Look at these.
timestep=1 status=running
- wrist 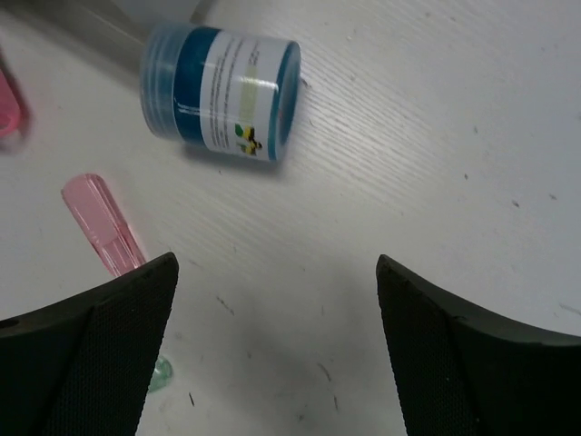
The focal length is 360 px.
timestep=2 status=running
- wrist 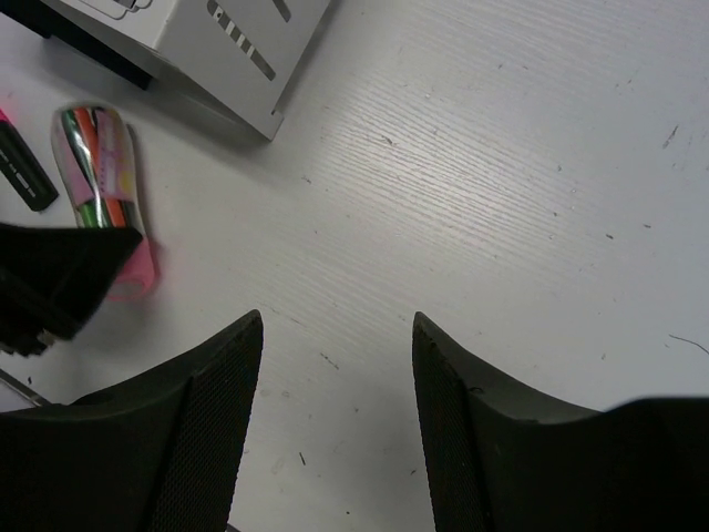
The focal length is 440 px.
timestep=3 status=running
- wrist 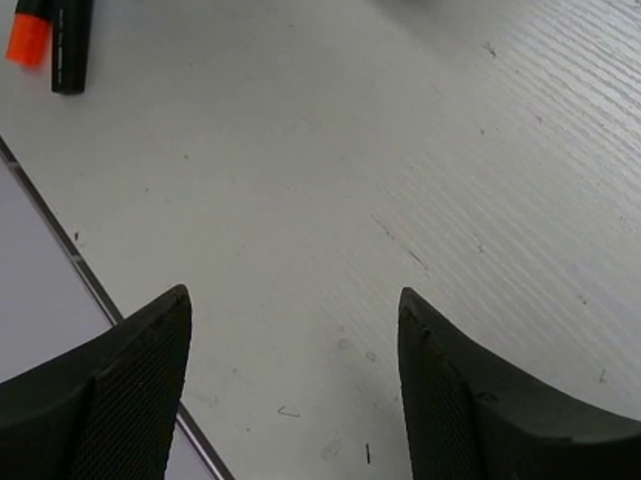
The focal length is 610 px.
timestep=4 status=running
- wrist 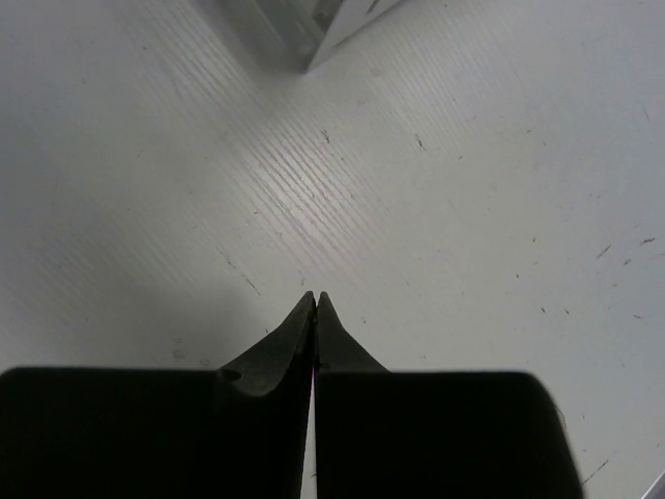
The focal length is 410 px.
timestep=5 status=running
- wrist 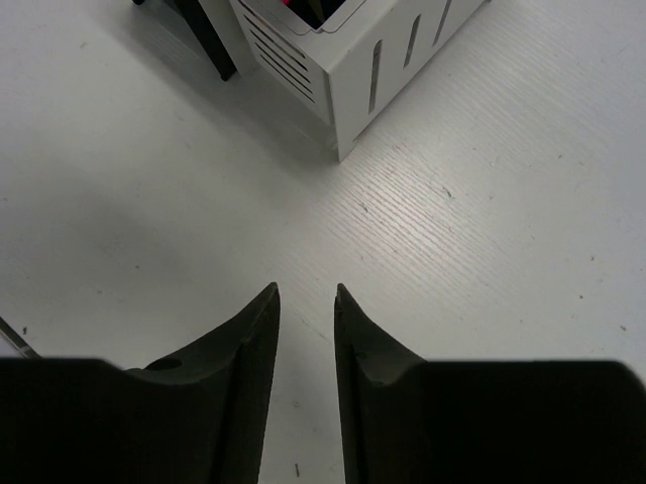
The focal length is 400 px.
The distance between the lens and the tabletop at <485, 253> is 283 mm.
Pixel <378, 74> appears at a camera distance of 215 mm.
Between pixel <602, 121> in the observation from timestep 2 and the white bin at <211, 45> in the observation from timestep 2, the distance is 231 mm.
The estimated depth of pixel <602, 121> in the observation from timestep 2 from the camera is 266 mm.
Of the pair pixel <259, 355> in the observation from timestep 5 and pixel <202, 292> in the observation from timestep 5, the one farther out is pixel <202, 292> in the observation from timestep 5.
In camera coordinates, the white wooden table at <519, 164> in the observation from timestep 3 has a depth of 261 mm.
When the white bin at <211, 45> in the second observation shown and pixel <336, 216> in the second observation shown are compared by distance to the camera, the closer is the white bin at <211, 45> in the second observation shown.
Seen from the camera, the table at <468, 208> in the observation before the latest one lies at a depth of 273 mm.
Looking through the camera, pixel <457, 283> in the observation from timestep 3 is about 271 mm away.
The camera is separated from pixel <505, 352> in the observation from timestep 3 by 260 mm.
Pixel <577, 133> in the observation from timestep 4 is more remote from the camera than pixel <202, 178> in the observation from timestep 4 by 65 mm.
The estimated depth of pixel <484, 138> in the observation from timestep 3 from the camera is 269 mm.
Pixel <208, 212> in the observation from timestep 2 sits 317 mm from the camera.
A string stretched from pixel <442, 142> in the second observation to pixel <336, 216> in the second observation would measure 86 mm.
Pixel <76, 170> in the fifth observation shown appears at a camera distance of 309 mm.
